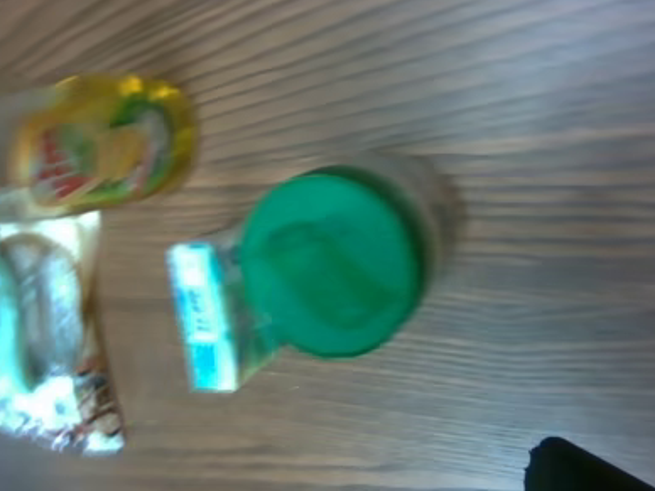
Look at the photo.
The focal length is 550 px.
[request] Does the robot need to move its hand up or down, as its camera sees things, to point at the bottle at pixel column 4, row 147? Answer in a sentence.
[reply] I'd say up.
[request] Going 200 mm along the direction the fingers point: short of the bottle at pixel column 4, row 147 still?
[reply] No
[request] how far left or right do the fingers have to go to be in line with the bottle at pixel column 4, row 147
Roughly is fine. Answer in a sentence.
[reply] It comes to 96 mm to the left.
